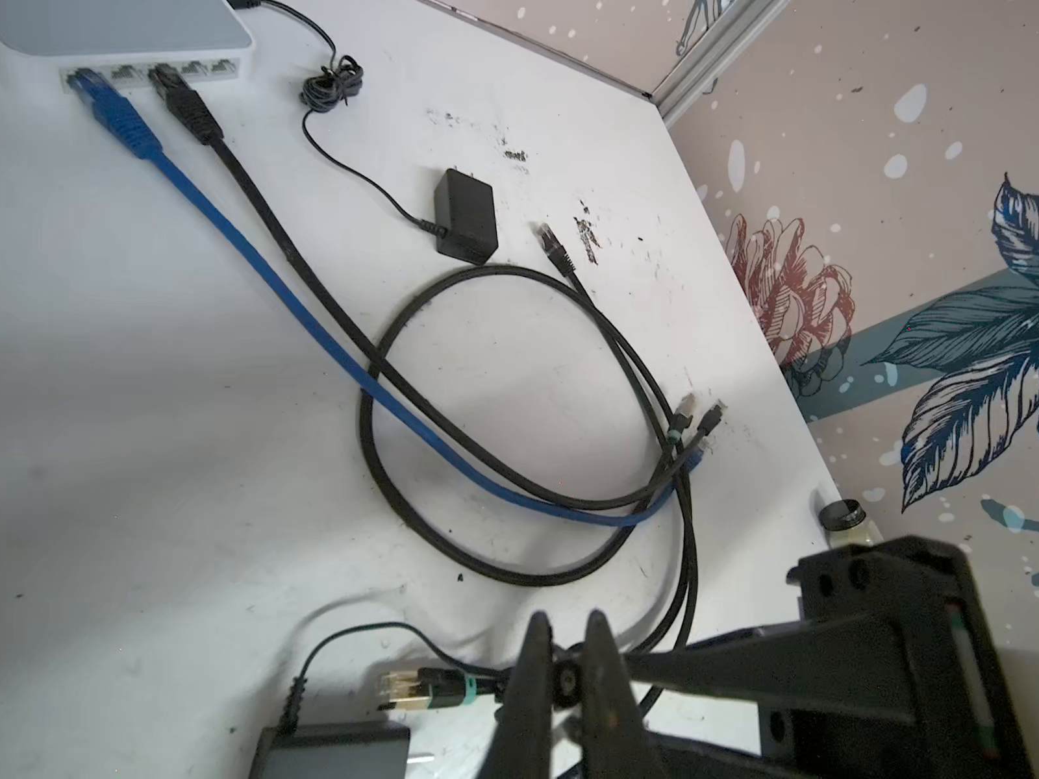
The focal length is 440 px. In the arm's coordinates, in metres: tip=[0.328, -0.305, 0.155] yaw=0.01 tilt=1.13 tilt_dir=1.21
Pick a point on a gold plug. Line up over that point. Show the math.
Gold plug: pixel (406, 692)
Where the gripper would land: (360, 646)
Gap right in the image ≈ 0.019 m
Gap up in the image ≈ -0.016 m
Image right, in the arm's axes = (cos(yaw), sin(yaw)) = (cos(0.01), sin(0.01)) = (1.000, 0.010)
Image up, in the arm's axes = (-sin(yaw), cos(yaw)) = (-0.010, 1.000)
Move = gap right * image right + gap up * image up = 0.019 * (1.000, 0.010) + (-0.016) * (-0.010, 1.000) = (0.019, -0.016) m
Goal = tip + move = (0.328, -0.305) + (0.019, -0.016) = (0.347, -0.321) m
Length of the move = sqrt(0.019^2 + (-0.016)^2) = 0.025 m
Lined up before moving (within 0.02 m)? 0.025 >= 0.02, so no
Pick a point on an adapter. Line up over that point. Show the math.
Adapter: pixel (336, 748)
Where the gripper would land: (360, 646)
Gap right in the image ≈ -0.008 m
Gap up in the image ≈ -0.030 m
Image right, in the arm's axes = (cos(yaw), sin(yaw)) = (cos(0.01), sin(0.01)) = (1.000, 0.010)
Image up, in the arm's axes = (-sin(yaw), cos(yaw)) = (-0.010, 1.000)
Move = gap right * image right + gap up * image up = -0.008 * (1.000, 0.010) + (-0.030) * (-0.010, 1.000) = (-0.008, -0.030) m
Goal = tip + move = (0.328, -0.305) + (-0.008, -0.030) = (0.320, -0.335) m
Length of the move = sqrt((-0.008)^2 + (-0.030)^2) = 0.031 m
Lined up before moving (within 0.02 m)? 0.031 >= 0.02, so no
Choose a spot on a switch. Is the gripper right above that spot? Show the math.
Switch: pixel (146, 41)
Where the gripper would land: (360, 646)
Gap right in the image ≈ -0.156 m
Gap up in the image ≈ 0.228 m
Image right, in the arm's axes = (cos(yaw), sin(yaw)) = (cos(0.01), sin(0.01)) = (1.000, 0.010)
Image up, in the arm's axes = (-sin(yaw), cos(yaw)) = (-0.010, 1.000)
Move = gap right * image right + gap up * image up = -0.156 * (1.000, 0.010) + 0.228 * (-0.010, 1.000) = (-0.158, 0.226) m
Goal = tip + move = (0.328, -0.305) + (-0.158, 0.226) = (0.170, -0.079) m
Length of the move = sqrt((-0.158)^2 + 0.226^2) = 0.276 m
Lined up (within 0.02 m)? 0.276 >= 0.02, so no
